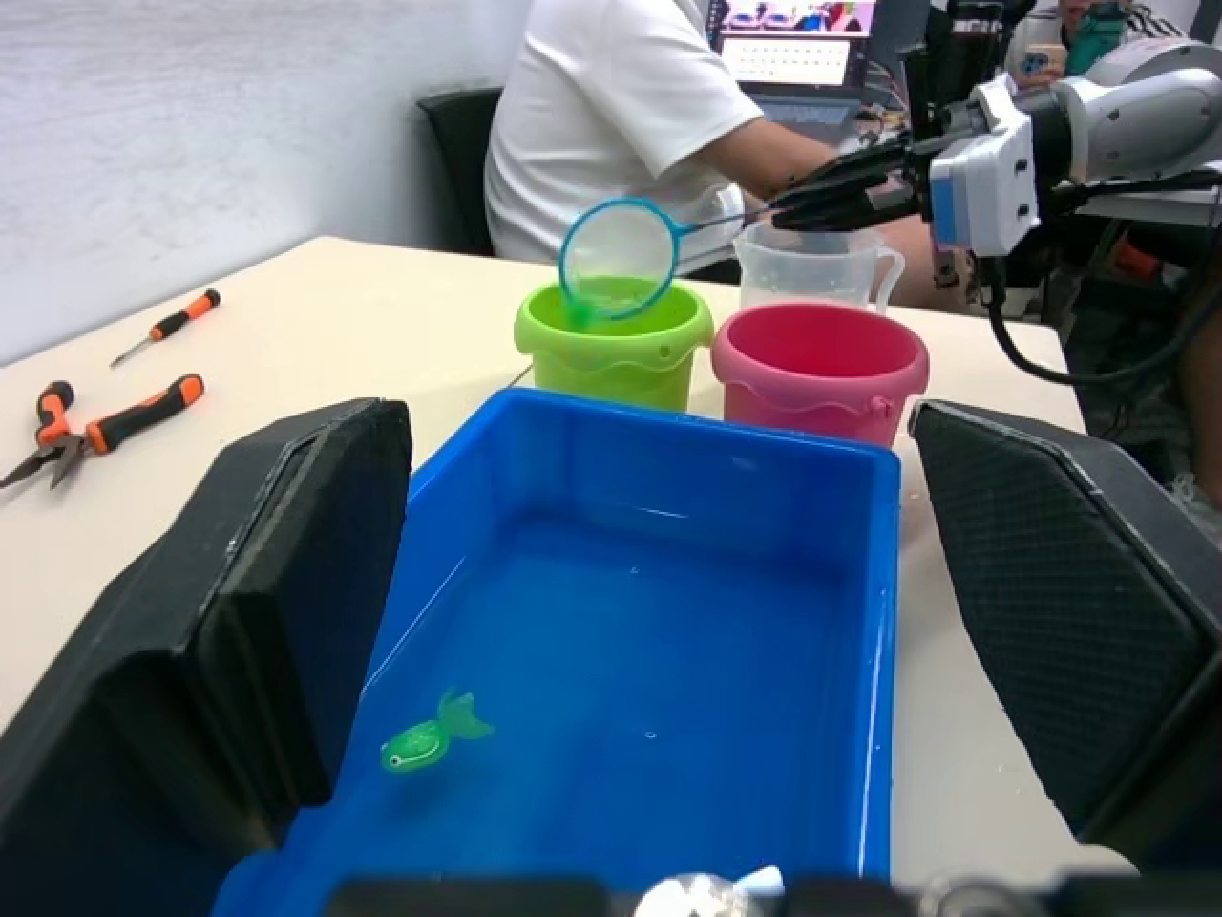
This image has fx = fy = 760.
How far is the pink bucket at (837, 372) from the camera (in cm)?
37.3
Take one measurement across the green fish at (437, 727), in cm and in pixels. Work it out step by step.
Real size ≈ 3.8 cm
Opposite edges: (382, 758), (471, 710)
Size in the image = √((471 - 382)² + (758 - 710)²) = 101 px
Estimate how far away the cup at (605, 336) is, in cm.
41.6
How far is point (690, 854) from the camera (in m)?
0.243
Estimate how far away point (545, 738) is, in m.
0.281
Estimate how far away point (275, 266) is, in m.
0.803
